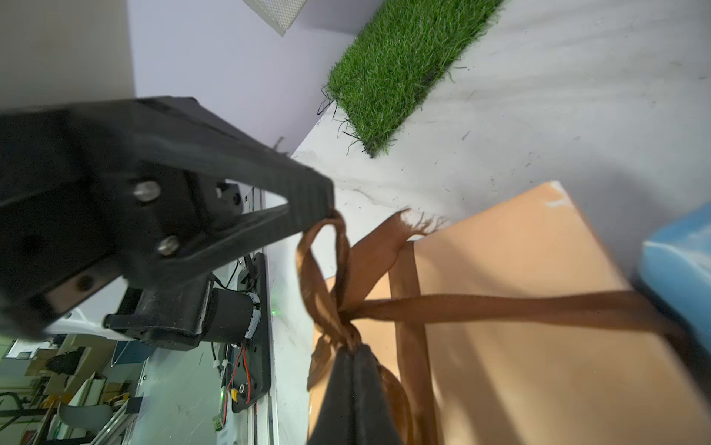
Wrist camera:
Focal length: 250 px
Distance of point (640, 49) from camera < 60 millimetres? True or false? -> false
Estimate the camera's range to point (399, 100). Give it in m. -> 0.301 metres
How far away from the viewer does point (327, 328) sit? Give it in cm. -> 9.7 centimetres
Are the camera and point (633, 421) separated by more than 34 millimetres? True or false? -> true
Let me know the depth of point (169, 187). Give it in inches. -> 3.6 inches
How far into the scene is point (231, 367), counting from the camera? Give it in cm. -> 34.8 centimetres
